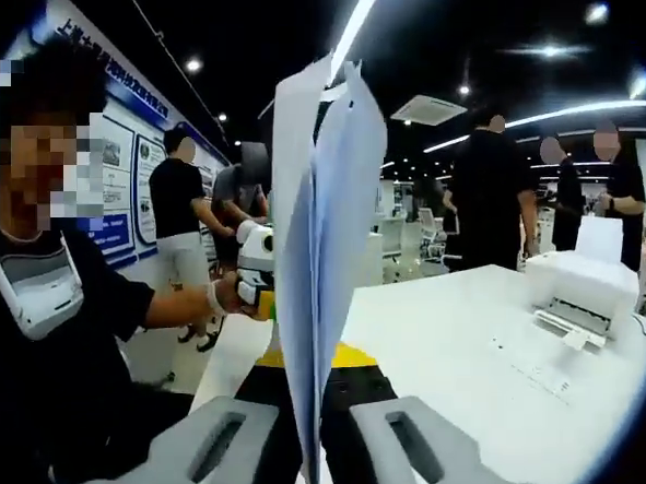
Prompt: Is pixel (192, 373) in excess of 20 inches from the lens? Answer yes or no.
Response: yes

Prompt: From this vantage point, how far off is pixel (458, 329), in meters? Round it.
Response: 0.46 meters

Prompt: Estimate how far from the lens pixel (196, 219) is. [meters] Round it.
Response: 1.51 meters

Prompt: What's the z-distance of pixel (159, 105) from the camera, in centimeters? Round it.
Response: 175 centimeters

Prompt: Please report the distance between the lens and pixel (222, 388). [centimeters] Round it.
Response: 31 centimeters

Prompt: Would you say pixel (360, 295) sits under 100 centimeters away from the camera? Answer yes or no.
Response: yes

